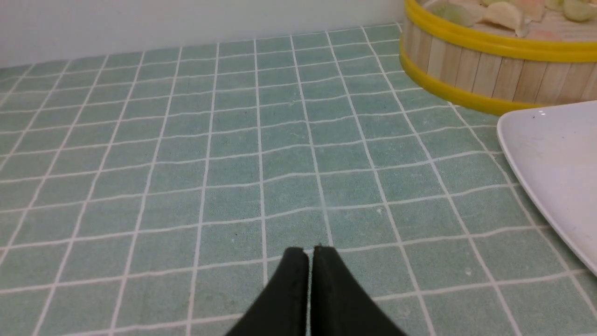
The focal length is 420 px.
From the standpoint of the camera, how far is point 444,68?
0.40m

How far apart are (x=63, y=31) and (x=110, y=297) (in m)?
0.40

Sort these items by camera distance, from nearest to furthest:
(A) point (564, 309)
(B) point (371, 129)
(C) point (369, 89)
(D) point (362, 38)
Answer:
1. (A) point (564, 309)
2. (B) point (371, 129)
3. (C) point (369, 89)
4. (D) point (362, 38)

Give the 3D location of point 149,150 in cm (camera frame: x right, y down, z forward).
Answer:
(-13.8, -2.1, 38.6)

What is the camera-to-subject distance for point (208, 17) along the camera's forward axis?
0.53 m

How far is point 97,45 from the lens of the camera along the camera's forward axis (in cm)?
53.9

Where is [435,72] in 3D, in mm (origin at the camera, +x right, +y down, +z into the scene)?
(132, -99, 415)

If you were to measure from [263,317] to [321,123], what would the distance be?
332mm

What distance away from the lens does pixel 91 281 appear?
0.924 feet

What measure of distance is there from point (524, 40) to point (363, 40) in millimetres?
218

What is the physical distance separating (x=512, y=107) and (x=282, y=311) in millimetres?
368

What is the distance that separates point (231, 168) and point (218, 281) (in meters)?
0.11

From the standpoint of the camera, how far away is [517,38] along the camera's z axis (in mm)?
349

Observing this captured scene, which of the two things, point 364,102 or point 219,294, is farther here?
point 364,102

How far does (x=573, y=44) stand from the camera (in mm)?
338

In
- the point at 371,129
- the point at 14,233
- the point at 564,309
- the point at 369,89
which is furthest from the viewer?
the point at 369,89

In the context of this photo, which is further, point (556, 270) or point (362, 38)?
point (362, 38)

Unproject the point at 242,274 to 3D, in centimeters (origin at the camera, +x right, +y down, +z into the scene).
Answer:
(-3.8, 6.6, 27.7)

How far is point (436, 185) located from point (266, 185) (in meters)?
0.13

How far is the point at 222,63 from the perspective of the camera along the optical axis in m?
0.51

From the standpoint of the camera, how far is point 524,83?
366mm

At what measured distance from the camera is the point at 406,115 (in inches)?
15.84

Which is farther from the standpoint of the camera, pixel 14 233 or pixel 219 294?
pixel 14 233
